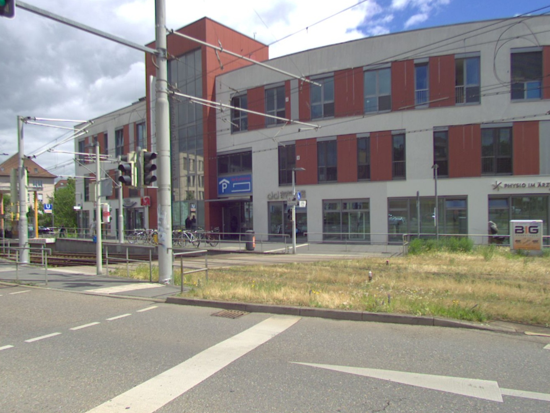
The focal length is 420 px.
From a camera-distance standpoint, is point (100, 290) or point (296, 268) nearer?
point (100, 290)

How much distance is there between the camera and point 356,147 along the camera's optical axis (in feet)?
86.4

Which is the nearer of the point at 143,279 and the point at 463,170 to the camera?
the point at 143,279

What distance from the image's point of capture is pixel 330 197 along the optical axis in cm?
2683

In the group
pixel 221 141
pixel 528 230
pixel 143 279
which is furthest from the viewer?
pixel 221 141

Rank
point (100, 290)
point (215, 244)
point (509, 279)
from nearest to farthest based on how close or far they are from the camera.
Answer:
point (100, 290)
point (509, 279)
point (215, 244)

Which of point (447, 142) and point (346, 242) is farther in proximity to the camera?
point (447, 142)

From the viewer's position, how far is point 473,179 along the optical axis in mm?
24422

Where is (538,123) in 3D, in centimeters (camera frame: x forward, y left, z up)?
(2401, -1433, 440)

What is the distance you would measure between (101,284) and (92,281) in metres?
1.14

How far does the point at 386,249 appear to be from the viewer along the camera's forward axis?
23.3m

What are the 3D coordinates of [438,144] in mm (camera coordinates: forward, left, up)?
(25075, -9431, 3491)

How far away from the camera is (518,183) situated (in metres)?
24.1

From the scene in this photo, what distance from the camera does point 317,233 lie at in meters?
27.2

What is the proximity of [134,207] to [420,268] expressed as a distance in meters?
31.0

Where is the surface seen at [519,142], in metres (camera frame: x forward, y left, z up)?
(24.10, -13.40, 3.42)

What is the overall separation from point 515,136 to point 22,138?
24.8 metres

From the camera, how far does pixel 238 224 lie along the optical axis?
122 ft

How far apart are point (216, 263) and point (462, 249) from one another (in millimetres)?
10717

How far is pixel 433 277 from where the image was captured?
11224 mm

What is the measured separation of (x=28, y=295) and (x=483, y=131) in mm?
24039

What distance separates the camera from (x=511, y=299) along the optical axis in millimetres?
8190

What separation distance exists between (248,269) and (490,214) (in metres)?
16.9
